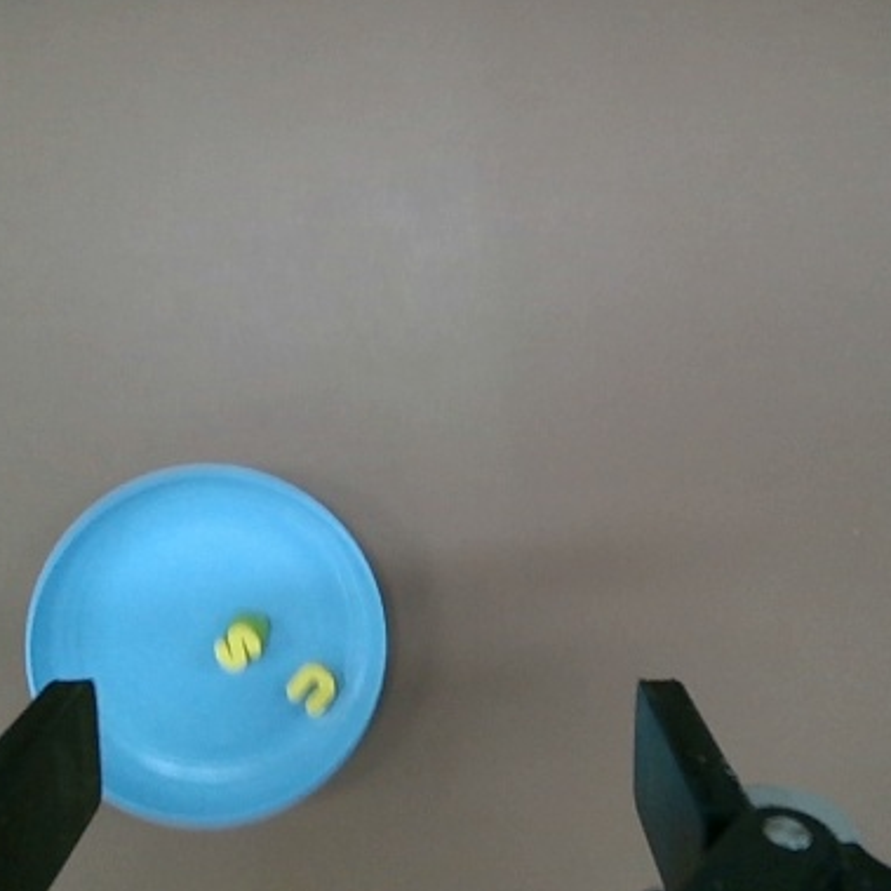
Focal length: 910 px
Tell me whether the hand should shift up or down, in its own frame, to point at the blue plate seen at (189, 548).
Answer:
down
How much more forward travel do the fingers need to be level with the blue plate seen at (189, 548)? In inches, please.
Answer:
about 13.9 in
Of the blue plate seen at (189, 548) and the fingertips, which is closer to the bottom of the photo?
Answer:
the fingertips
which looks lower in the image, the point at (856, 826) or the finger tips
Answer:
the point at (856, 826)
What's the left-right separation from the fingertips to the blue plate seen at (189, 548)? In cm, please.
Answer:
12.8 cm to the left
